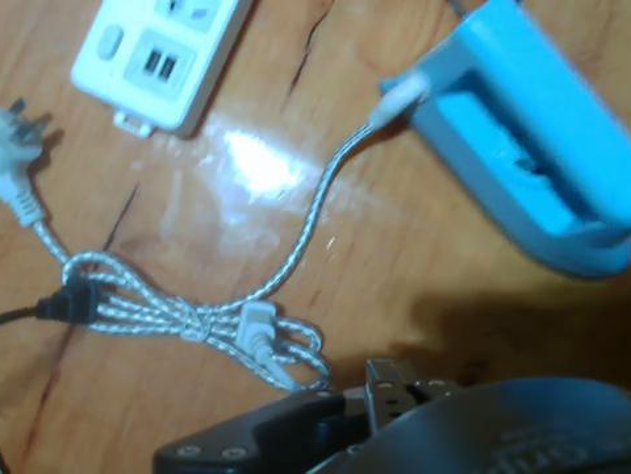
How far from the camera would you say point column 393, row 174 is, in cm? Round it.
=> approx. 36 centimetres
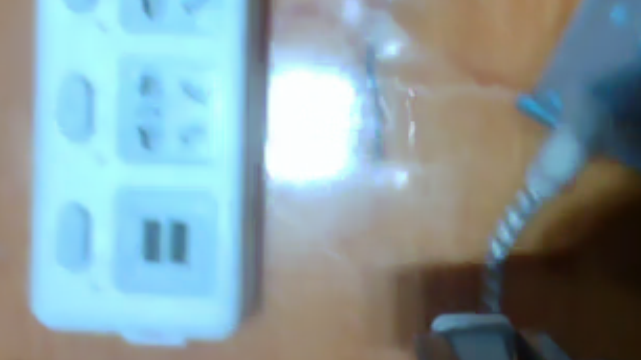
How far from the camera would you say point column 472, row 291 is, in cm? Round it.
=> approx. 33 centimetres
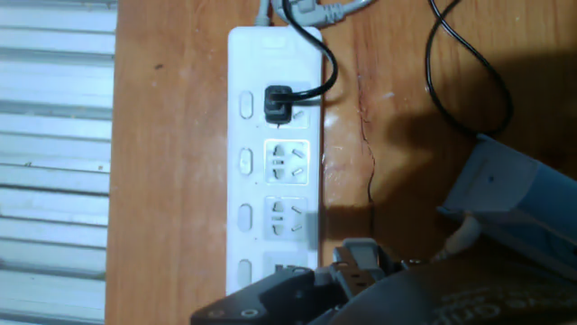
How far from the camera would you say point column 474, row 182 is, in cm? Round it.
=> approx. 29 centimetres
